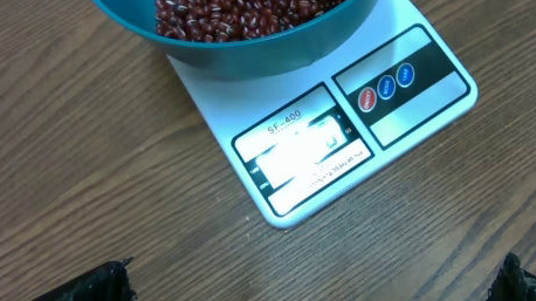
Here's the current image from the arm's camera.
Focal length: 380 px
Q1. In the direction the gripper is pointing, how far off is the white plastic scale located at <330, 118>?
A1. 145 mm

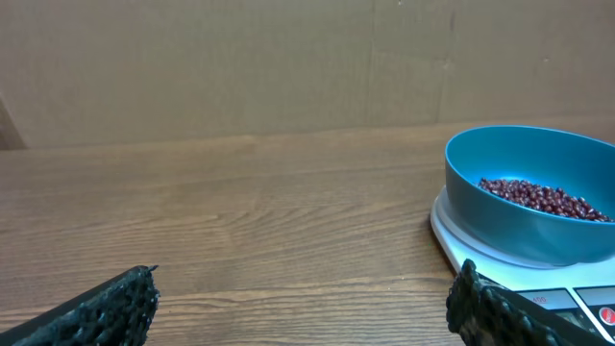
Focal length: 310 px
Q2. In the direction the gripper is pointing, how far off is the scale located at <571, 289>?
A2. 120 mm

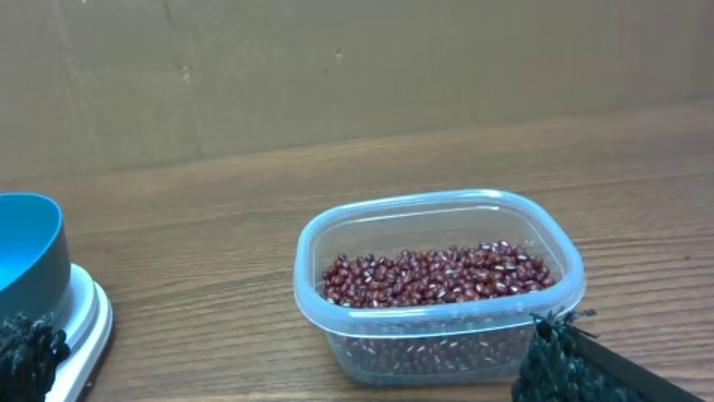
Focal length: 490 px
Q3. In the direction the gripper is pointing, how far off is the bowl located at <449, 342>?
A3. 124 mm

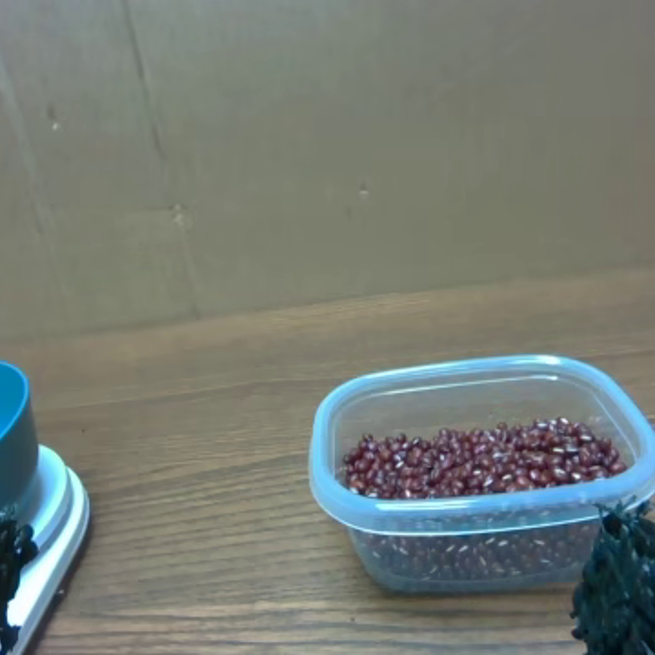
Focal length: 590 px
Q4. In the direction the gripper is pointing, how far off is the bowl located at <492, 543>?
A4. 125 mm

